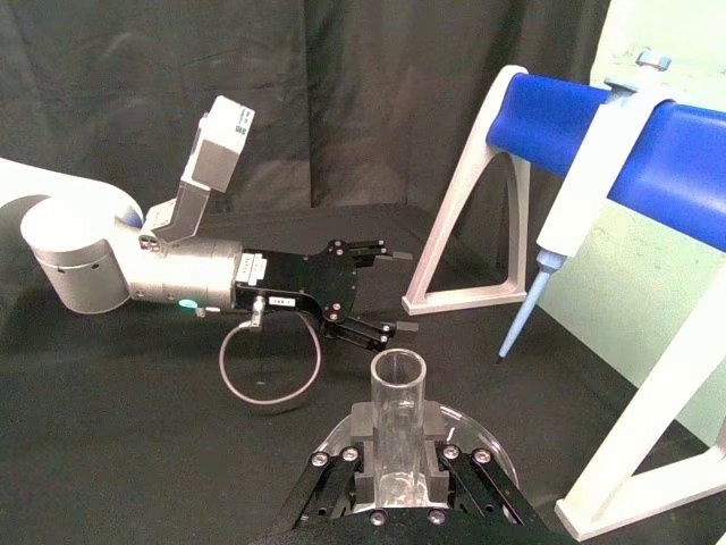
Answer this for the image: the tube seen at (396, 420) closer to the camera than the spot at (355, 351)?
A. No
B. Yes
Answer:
B
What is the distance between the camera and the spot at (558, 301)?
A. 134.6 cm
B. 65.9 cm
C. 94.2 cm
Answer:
C
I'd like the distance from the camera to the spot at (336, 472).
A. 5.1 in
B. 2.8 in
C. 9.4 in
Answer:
A
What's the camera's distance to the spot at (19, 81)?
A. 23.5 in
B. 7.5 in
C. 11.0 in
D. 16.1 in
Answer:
A
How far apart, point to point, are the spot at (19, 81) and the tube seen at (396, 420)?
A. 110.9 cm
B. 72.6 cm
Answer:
B
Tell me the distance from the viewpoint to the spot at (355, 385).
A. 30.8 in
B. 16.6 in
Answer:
B
